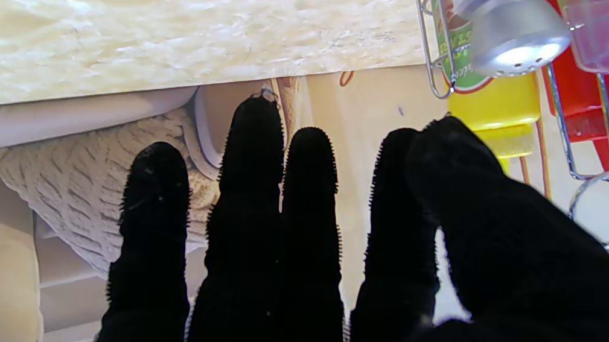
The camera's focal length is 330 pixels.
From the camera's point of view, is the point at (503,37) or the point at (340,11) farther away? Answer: The point at (340,11)
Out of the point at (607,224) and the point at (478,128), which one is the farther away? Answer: The point at (607,224)
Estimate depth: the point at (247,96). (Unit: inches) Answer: 16.1 in
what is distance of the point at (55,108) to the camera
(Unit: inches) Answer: 14.4 in
